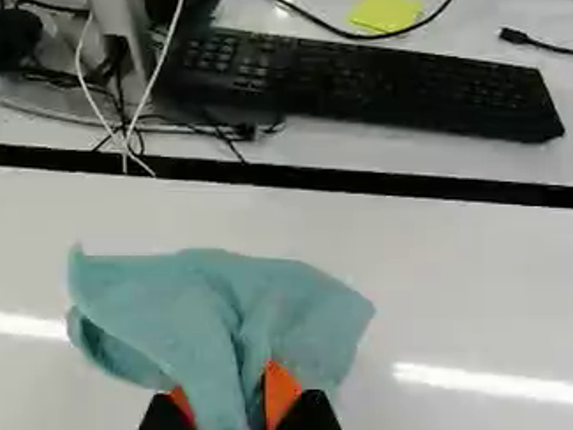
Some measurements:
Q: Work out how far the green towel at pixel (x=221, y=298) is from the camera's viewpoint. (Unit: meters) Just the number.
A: 0.155
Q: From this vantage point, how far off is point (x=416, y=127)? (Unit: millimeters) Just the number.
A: 530
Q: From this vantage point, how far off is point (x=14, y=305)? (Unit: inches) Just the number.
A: 13.5
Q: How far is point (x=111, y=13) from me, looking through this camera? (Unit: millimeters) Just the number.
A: 416
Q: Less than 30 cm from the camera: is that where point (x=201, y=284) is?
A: yes
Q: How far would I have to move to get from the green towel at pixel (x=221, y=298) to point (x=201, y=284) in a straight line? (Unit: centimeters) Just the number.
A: 1.0
